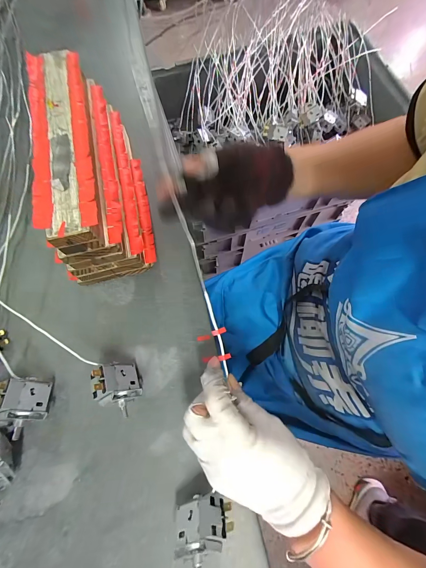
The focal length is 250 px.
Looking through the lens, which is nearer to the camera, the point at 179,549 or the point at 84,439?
the point at 179,549

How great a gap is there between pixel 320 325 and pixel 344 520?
19.3 centimetres

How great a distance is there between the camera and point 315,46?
25.90 inches

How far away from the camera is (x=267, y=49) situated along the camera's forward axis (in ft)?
2.099

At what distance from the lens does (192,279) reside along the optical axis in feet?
1.123

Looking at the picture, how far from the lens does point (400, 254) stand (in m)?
0.199

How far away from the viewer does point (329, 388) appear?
1.088 ft

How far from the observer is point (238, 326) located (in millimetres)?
427

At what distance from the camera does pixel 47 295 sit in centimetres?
33.2

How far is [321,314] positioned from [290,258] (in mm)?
125

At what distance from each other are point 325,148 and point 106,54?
1.603 ft

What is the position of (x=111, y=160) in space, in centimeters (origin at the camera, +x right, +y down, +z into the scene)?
(-12.1, -14.7, 30.1)

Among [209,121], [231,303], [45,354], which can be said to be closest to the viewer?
[45,354]

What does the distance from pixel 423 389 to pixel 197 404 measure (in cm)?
17.5

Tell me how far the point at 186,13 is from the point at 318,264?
1913 millimetres

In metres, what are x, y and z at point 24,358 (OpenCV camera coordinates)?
(-0.235, 0.093, 0.317)

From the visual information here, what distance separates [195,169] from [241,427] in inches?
9.89

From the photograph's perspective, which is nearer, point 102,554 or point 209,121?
point 102,554

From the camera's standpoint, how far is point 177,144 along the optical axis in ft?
2.138

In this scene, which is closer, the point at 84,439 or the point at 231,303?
the point at 84,439

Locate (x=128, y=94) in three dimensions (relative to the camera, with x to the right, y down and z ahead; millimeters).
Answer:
(-195, -435, 583)

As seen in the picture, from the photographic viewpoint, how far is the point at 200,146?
61.5cm

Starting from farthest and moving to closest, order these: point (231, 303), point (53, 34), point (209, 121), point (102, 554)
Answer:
point (209, 121)
point (53, 34)
point (231, 303)
point (102, 554)
